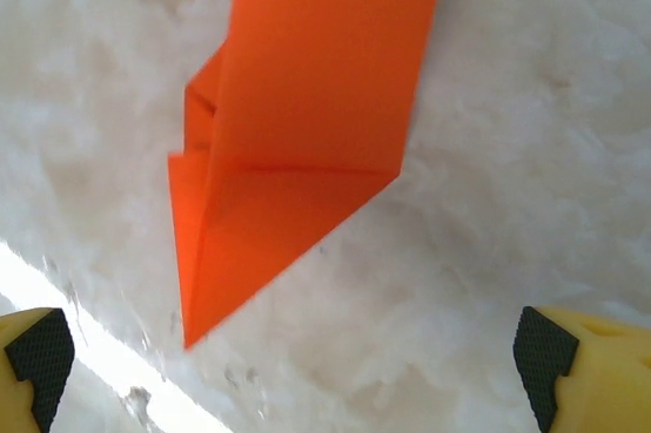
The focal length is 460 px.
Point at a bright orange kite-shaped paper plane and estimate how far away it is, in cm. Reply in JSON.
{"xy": [299, 107], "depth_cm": 20.7}
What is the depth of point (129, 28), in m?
0.253
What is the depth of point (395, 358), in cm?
22.2
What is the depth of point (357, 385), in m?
0.220
